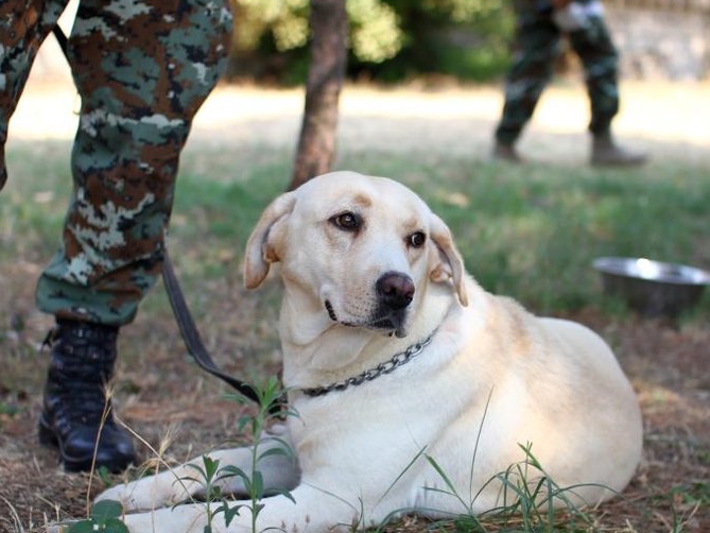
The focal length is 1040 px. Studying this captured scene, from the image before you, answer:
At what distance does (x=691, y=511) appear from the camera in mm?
2894

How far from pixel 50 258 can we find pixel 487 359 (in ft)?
9.76

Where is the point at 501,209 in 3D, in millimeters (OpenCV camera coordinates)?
(905, -351, 6390)

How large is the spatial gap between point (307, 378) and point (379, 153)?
5878mm

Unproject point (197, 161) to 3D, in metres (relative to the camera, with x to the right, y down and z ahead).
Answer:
(-1.18, -0.78, 7.81)

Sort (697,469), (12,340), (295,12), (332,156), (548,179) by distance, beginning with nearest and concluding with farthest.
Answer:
1. (697,469)
2. (12,340)
3. (332,156)
4. (548,179)
5. (295,12)

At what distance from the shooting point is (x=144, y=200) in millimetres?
2843

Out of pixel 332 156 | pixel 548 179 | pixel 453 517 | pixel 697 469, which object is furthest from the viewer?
pixel 548 179

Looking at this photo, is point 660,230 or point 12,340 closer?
point 12,340

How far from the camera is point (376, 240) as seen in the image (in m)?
2.53

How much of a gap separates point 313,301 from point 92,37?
0.92 meters

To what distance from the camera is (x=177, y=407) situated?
11.5 feet

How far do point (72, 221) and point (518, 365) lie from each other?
1.29 metres

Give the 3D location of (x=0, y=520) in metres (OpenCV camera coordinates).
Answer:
(-0.83, 0.59, 2.44)

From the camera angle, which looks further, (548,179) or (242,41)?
(242,41)

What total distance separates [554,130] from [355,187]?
9039mm

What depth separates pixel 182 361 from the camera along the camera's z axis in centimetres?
395

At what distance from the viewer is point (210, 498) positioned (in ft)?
8.25

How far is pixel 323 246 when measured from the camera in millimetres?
2568

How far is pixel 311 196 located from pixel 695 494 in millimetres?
1442

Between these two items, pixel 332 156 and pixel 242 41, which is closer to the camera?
pixel 332 156

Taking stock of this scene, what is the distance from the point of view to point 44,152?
7.77 m

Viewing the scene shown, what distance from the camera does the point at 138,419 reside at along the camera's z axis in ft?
10.9
